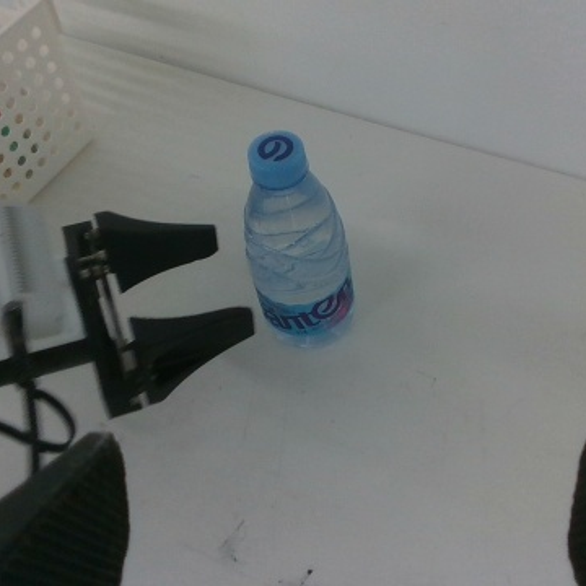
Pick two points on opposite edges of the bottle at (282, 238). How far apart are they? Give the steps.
Physical size ~ 6.1 cm
Opposite edges: (246, 244), (344, 230)
Apparent size = sqrt((344 - 246)**2 + (244 - 230)**2) = 99 px
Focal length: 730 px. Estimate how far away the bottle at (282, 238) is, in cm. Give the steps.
Distance from the camera = focal length * physical size / apparent size = 730 * 6.1 / 99 = 45.0 cm
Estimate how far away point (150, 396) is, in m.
0.41
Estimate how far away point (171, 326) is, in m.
0.41
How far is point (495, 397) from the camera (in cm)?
49.3
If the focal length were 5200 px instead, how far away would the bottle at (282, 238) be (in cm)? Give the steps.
Distance from the camera = focal length * physical size / apparent size = 5200 * 6.1 / 99 = 320.4 cm
